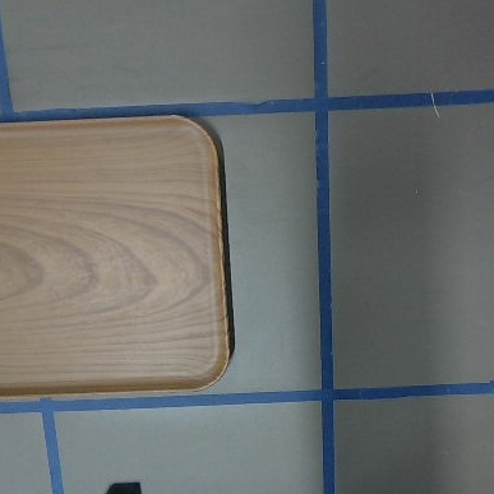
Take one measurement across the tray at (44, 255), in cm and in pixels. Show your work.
Physical size ≈ 22.4 cm
Edges: (37, 123), (47, 395)
Apparent size = √((47 − 37)² + (395 − 123)²) = 272 px
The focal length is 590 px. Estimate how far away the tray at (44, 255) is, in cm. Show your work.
Depth = focal length × physical size / apparent size = 590 × 22.4 / 272 = 48.6 cm
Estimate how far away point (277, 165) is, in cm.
46.2
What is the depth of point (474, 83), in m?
0.45
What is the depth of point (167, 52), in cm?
44.3
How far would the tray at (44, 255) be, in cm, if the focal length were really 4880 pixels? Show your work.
Depth = focal length × physical size / apparent size = 4880 × 22.4 / 272 = 401.9 cm
